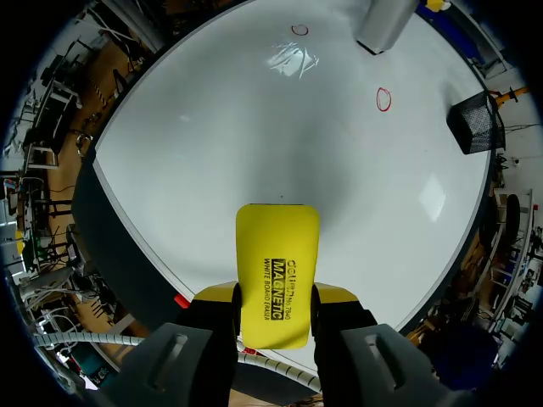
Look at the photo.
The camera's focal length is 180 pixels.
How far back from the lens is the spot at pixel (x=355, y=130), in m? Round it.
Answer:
0.17
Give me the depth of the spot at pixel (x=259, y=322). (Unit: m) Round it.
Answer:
0.09
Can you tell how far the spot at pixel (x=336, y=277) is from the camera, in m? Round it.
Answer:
0.18
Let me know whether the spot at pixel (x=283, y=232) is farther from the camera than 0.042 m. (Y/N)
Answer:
Y
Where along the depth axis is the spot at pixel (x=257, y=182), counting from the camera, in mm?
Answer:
178
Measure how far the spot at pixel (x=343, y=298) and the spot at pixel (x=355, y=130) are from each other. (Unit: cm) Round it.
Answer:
17
